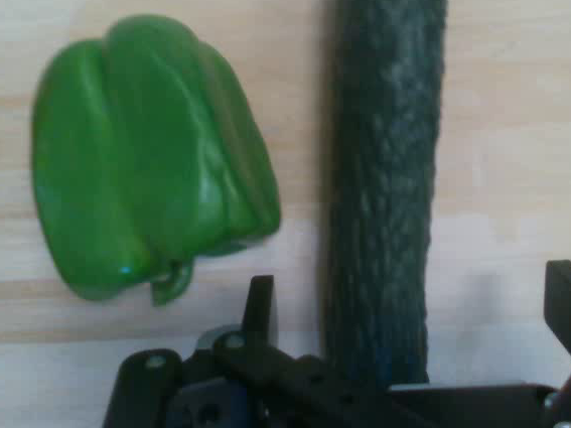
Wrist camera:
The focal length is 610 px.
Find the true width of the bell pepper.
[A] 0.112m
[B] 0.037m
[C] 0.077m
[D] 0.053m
[C]
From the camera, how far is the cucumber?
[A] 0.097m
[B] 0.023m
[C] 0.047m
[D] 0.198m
[D]
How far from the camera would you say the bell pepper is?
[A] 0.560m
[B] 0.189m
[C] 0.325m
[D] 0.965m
[B]
